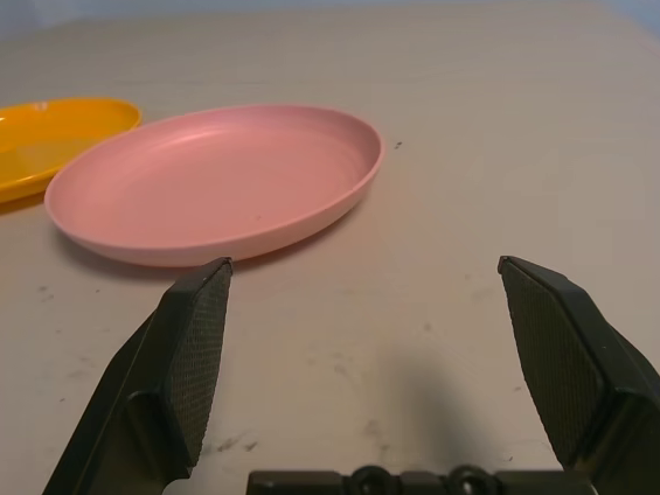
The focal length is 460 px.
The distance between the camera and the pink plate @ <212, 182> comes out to 0.286 m.
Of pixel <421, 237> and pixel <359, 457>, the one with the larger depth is pixel <421, 237>.
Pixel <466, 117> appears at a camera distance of 0.355 m.
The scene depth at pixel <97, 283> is 0.219 m.
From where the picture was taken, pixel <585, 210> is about 0.239 m away.
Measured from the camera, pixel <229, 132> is 0.345 m away.
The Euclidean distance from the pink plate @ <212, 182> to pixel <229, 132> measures 0.075 m.
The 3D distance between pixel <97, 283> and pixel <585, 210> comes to 0.249 m.
